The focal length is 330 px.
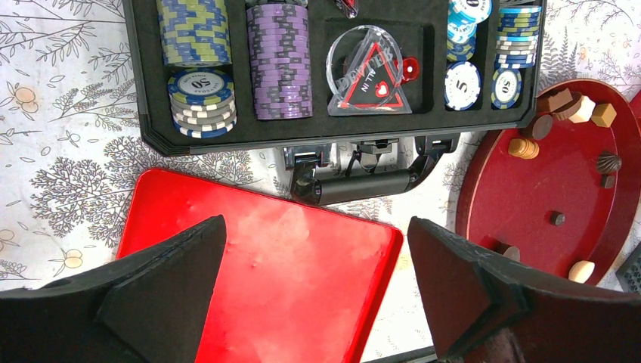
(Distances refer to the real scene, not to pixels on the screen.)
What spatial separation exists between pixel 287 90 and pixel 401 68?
3.69 inches

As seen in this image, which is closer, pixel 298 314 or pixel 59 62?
pixel 59 62

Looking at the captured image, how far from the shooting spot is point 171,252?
9.8cm

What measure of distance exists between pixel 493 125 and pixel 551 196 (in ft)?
0.642

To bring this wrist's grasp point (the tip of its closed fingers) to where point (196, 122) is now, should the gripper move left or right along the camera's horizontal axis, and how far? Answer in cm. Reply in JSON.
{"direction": "left", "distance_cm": 7.4}

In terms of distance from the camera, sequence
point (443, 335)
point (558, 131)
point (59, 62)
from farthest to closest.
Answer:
point (558, 131), point (59, 62), point (443, 335)

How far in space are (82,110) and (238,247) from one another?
155 mm

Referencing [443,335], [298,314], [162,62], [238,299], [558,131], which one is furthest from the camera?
[558,131]

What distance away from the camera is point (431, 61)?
0.256 meters

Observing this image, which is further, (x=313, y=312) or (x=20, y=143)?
(x=313, y=312)

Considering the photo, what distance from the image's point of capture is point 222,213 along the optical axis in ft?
0.897

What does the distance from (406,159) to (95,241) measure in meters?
0.276

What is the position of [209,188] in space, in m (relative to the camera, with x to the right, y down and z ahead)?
(-0.091, 0.003, 0.264)

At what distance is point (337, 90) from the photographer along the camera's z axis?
23.2 centimetres

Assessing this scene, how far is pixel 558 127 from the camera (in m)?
0.389

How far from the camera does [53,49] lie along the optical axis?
21.3cm

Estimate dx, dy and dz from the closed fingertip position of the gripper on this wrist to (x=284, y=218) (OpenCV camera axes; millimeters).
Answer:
(-32, 12, 144)

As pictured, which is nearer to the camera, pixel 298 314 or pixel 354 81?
pixel 354 81

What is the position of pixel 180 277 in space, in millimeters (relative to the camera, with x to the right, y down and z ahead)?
(-45, 29, 102)

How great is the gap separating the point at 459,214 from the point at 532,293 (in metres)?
0.309

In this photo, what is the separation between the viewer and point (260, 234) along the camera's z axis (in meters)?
0.289

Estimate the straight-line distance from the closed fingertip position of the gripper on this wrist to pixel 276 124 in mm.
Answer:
99

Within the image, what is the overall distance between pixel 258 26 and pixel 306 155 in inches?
3.58

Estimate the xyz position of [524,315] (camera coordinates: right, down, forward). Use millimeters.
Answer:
(42, 27, 66)

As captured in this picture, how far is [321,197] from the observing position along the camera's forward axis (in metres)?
0.276

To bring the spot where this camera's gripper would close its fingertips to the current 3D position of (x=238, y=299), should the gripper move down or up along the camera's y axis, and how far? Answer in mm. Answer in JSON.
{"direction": "down", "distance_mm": 86}

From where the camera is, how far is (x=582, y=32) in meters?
0.378
